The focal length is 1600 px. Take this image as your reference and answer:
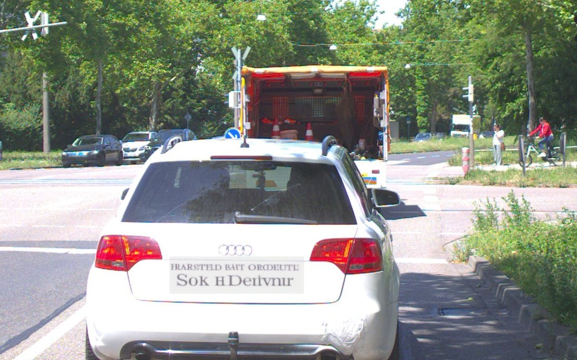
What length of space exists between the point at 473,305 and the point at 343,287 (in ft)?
19.3

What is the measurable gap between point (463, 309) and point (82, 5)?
65.2 metres

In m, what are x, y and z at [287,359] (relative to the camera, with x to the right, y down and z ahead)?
(-0.01, 0.89, 8.02)

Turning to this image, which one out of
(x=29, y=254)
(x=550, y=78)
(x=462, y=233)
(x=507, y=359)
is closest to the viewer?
(x=507, y=359)

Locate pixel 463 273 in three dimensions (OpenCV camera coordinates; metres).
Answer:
(1.80, 0.96, 16.51)

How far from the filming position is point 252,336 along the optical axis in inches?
313

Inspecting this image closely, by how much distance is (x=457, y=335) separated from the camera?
11.8 metres

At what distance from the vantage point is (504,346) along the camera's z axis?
11.2 meters

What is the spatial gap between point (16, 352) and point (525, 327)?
13.1 feet

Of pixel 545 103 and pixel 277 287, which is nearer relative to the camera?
pixel 277 287

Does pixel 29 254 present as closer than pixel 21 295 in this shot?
No

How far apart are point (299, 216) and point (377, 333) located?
0.71 metres

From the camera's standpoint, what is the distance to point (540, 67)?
71.2 m

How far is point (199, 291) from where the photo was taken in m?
8.12

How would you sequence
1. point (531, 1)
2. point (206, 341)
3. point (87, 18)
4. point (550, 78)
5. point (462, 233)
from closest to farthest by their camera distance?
point (206, 341) < point (462, 233) < point (531, 1) < point (550, 78) < point (87, 18)

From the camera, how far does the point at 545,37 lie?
7132 cm

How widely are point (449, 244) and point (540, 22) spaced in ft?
172

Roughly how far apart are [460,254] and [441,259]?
0.84m

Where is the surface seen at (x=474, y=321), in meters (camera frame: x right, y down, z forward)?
(1.48, 1.12, 12.78)

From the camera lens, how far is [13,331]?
38.1ft

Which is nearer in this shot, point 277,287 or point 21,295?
point 277,287

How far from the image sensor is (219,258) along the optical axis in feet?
26.4

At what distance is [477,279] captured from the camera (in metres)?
15.9
